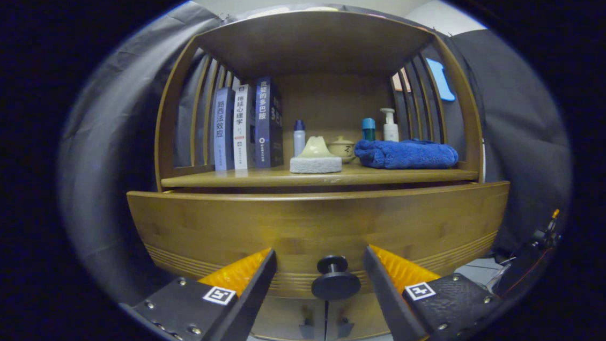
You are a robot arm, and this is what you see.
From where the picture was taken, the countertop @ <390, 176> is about 200 mm away.
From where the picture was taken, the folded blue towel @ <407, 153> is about 246 mm away.
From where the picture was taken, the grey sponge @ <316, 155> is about 231 mm away.
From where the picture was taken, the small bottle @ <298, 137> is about 454 mm away.
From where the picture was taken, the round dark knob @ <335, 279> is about 103 mm away.
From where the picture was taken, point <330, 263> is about 132 mm away.
